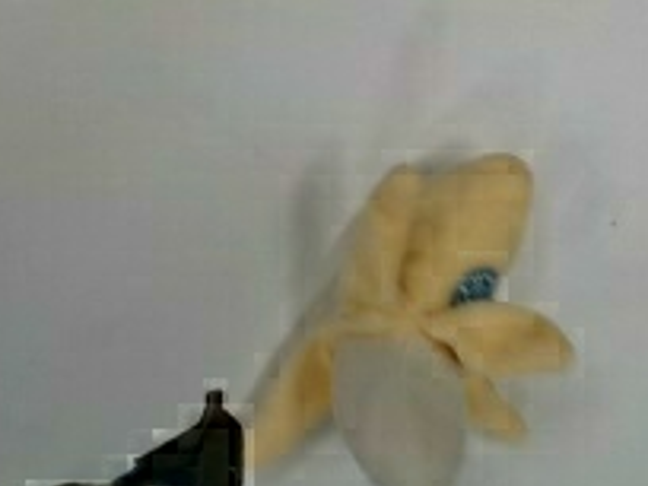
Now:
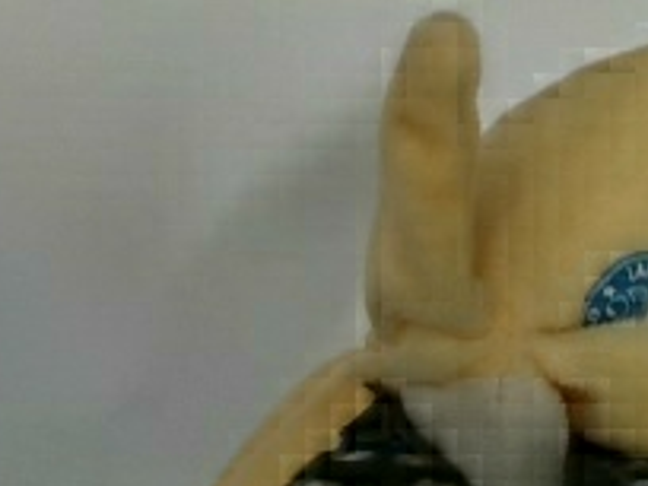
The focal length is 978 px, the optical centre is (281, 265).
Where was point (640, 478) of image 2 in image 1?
on the gripper
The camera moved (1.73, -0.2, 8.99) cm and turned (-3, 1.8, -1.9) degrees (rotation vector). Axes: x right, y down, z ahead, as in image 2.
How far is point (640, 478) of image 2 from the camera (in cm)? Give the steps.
Same point in image 1: it moves with the camera, so can't triangulate
Estimated depth ≈ 13.0 cm
